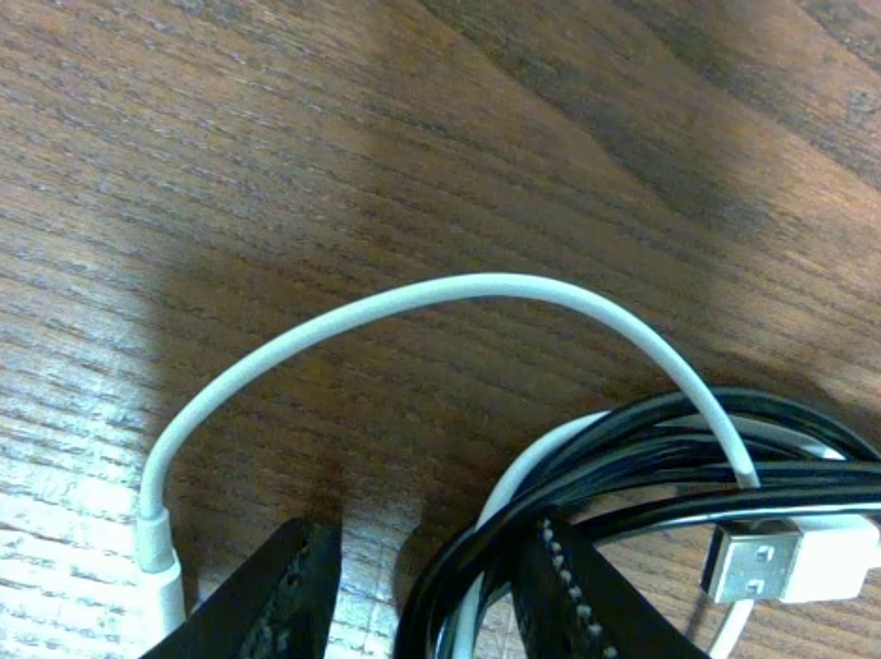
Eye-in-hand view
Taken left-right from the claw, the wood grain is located 0.04 metres left.
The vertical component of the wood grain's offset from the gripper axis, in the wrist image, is 0.05 metres up.
